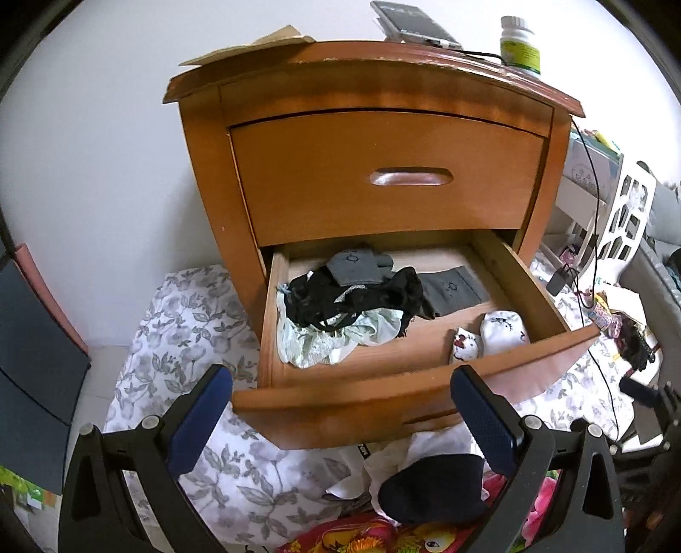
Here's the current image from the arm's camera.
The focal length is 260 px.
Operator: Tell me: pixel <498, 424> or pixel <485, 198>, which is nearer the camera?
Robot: pixel <498, 424>
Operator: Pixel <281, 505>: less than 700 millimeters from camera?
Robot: yes
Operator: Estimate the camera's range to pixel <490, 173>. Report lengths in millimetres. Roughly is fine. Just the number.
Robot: 258
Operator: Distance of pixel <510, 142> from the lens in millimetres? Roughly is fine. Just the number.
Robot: 226
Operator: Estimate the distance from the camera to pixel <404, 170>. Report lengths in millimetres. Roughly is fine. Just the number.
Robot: 261
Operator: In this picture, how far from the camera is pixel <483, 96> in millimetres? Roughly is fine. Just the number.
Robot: 188
